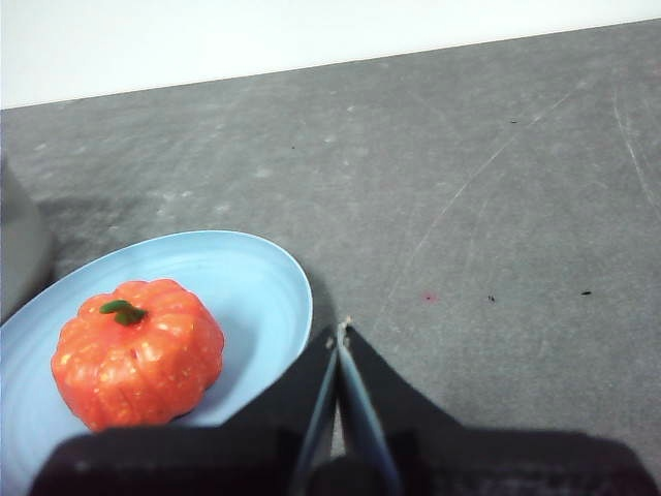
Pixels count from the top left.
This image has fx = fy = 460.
The spot at <342, 51>: less than 40 cm from camera? Return a boolean.
=> False
Is the spot at <247, 171> nearer than 30 cm to the camera or not? Return a boolean.
=> False
Which sits further from the lens, the spot at <283, 162> or the spot at <307, 197>? Reply in plain English.
=> The spot at <283, 162>, by depth.
Tell me how far into the scene the spot at <581, 265> sits, measured from the camera. Give it in cm. Reply in plain English.
=> The depth is 29.0 cm.
Can you tell me which is farther away, the spot at <547, 420> or the spot at <465, 116>? Reply in plain English.
=> I think the spot at <465, 116>.
Measure the straight-line distance from the spot at <547, 420> to the spot at <342, 51>. Give it in cm. Reply in plain English.
=> Looks like 63.8 cm.
I'm wondering how far the spot at <283, 162> is from the spot at <247, 171>. Give it in cm. Reply in plain English.
=> Approximately 3.7 cm.
So how far is the spot at <581, 265> from the spot at <465, 116> in cm? Reply in plain English.
=> About 24.9 cm.
